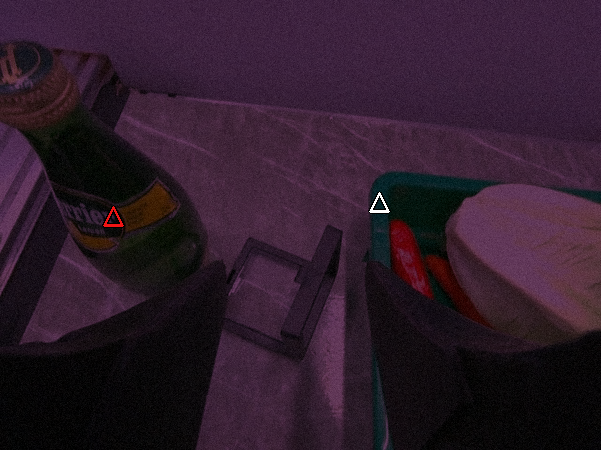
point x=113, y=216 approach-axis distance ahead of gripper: 2.8 centimetres.
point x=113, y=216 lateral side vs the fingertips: Left.
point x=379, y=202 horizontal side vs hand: Right.
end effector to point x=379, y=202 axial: 8.9 centimetres.
